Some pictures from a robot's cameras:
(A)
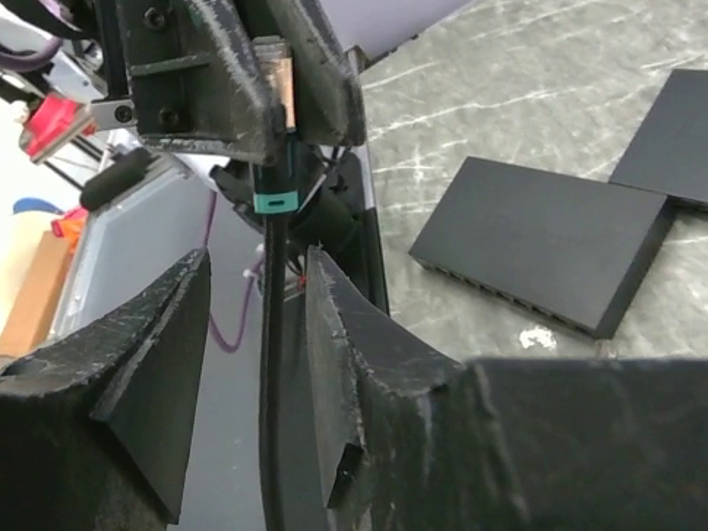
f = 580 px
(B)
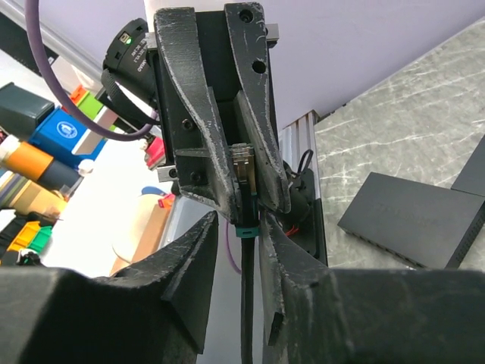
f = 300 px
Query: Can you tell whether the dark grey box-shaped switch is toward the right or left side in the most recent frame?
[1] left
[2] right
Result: 2
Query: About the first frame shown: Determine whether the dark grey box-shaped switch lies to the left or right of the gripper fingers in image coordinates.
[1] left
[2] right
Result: 2
